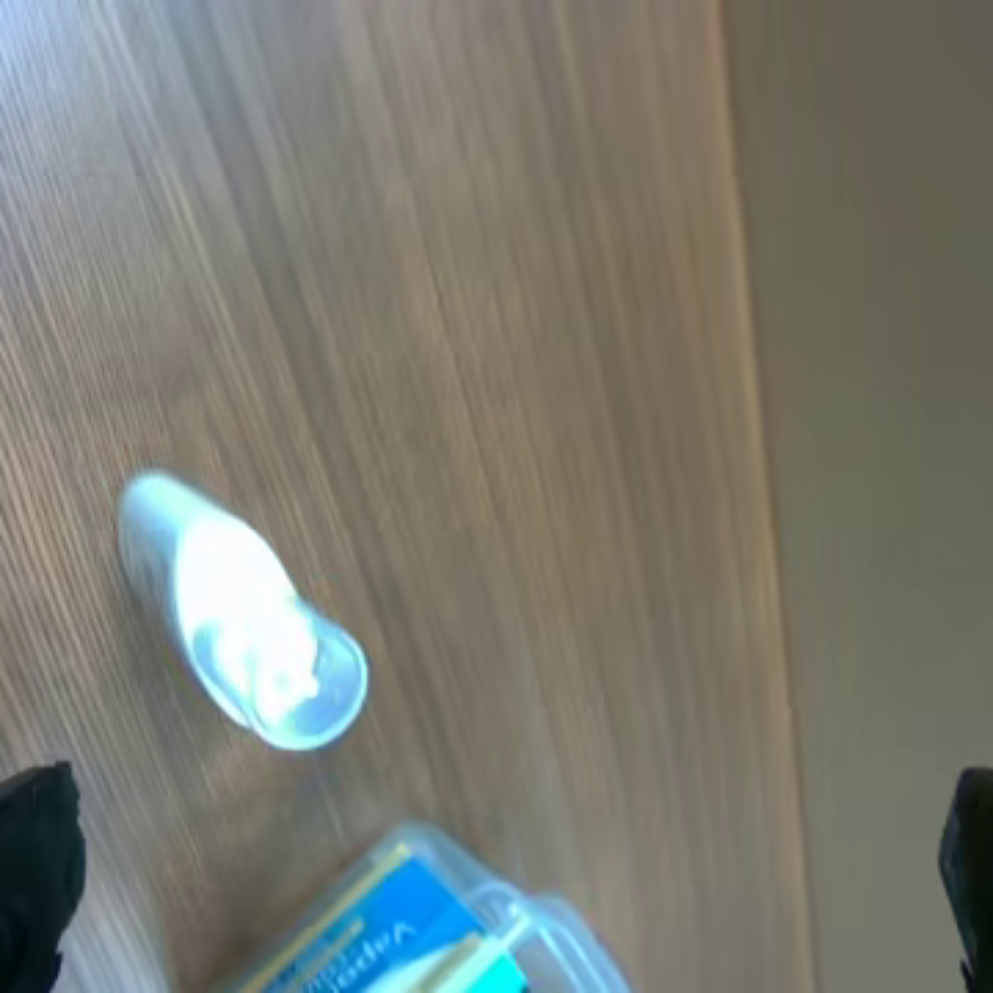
- gripper lateral delta to the container at (426, 925): Left: 1.3 in.
- lateral correction for the small Calamol bottle: Left.
- depth at the container at (426, 925): 13.3 in.
- the small Calamol bottle offset from the fingertips along pointing direction: 4.0 in.
